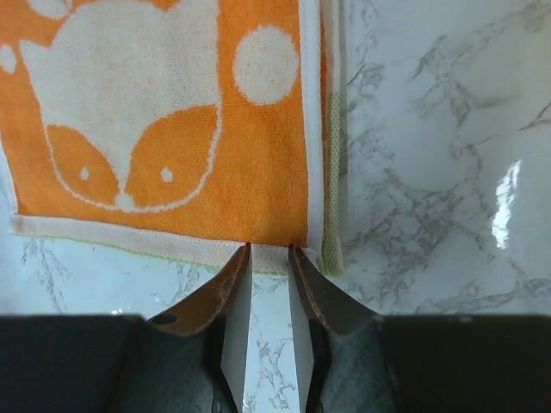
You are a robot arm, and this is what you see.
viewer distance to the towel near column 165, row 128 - 16.8 centimetres
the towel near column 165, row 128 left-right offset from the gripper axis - Left: 5.2 centimetres
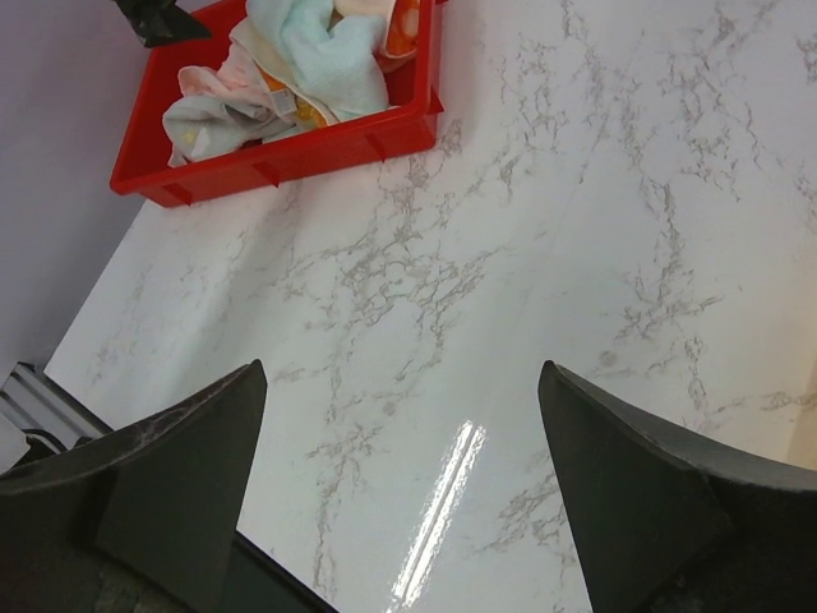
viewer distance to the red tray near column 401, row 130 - 51.2 centimetres
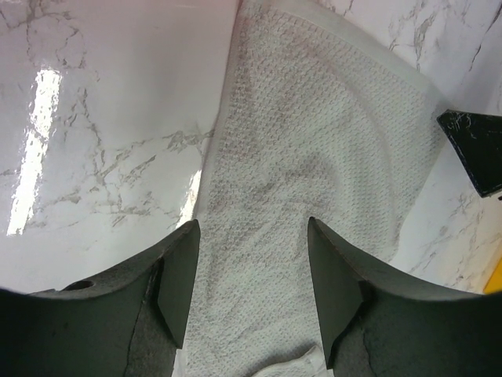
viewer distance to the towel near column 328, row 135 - 24.3 centimetres
